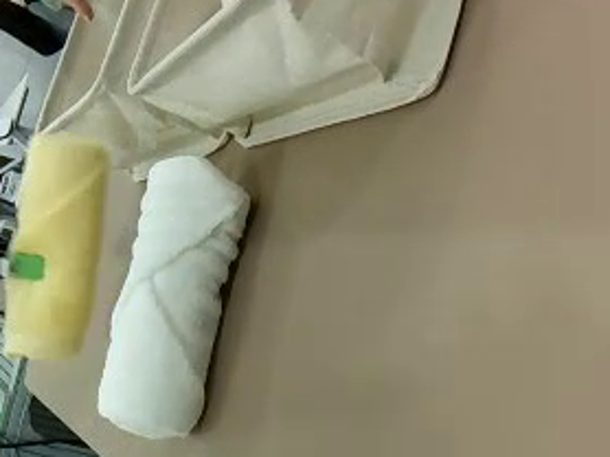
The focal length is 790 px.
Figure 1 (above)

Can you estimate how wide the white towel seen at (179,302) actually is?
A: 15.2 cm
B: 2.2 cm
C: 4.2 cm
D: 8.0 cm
D: 8.0 cm

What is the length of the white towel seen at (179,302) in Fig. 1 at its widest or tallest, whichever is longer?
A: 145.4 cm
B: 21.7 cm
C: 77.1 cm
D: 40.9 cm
B: 21.7 cm

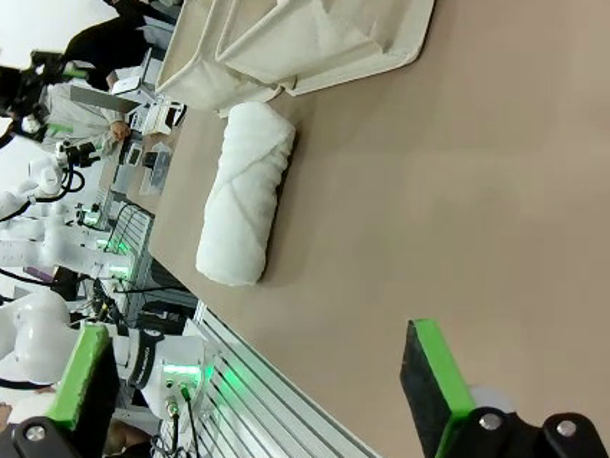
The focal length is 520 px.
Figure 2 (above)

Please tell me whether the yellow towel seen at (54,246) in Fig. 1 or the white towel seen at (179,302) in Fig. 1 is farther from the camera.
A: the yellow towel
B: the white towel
A: the yellow towel

